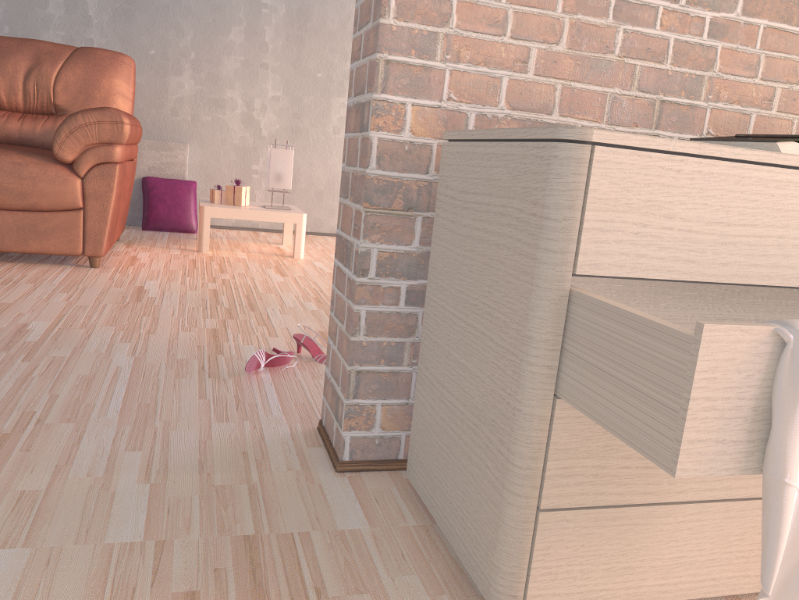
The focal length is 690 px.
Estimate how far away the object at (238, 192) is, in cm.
373.4
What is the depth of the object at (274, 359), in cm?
177.2
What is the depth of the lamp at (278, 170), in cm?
380.7
